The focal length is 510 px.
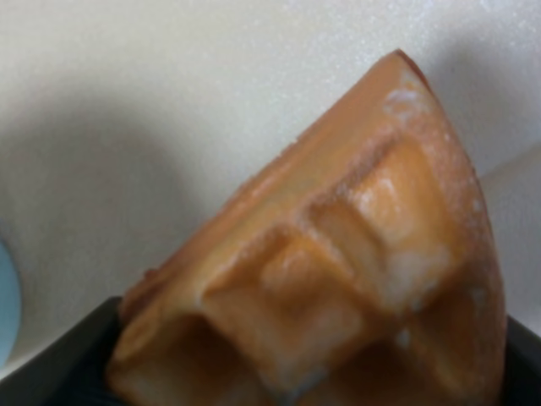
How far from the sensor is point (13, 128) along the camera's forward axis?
150mm

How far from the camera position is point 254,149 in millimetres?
151

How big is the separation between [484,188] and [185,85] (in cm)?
9.3

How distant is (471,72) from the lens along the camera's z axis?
0.147 meters

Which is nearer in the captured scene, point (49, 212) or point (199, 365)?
point (199, 365)

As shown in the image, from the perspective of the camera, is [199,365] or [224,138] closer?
[199,365]

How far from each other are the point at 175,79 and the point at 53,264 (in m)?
0.067

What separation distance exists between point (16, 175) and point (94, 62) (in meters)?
0.041

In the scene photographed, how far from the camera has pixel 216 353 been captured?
0.263 ft

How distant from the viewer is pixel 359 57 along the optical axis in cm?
14.6

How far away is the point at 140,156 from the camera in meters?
0.151

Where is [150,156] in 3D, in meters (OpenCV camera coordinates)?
(-0.035, -0.013, 0.151)

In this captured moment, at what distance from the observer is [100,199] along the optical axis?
0.504 ft

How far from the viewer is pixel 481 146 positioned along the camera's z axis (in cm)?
15.1

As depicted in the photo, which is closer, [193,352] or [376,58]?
[193,352]

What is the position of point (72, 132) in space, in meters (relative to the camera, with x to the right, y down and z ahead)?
(-0.057, -0.020, 0.150)

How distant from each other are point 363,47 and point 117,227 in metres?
0.089
